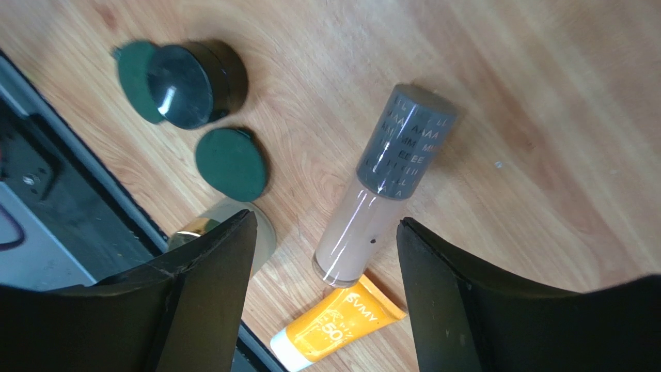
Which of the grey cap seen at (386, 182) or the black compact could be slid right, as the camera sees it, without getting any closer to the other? the grey cap
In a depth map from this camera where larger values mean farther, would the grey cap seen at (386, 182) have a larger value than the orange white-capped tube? no
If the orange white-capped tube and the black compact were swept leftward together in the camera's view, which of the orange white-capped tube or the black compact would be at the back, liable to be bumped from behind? the orange white-capped tube
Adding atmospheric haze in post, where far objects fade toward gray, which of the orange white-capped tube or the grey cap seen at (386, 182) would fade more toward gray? the orange white-capped tube
